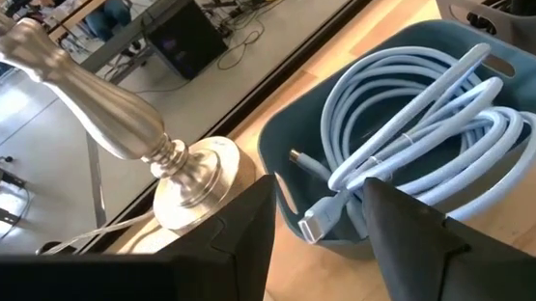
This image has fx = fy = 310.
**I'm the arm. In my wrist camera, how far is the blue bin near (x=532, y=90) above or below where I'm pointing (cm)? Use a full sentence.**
In the tool frame, the up-or-down offset from the tool line to the blue bin near (x=532, y=90) is 1.2 centimeters up.

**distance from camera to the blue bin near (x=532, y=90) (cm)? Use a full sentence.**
The camera sees the blue bin near (x=532, y=90) at a depth of 21.0 centimeters.

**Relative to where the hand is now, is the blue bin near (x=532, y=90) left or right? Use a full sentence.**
Relative to my fingers, the blue bin near (x=532, y=90) is on my right.

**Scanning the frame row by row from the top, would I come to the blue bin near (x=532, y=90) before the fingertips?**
Yes.

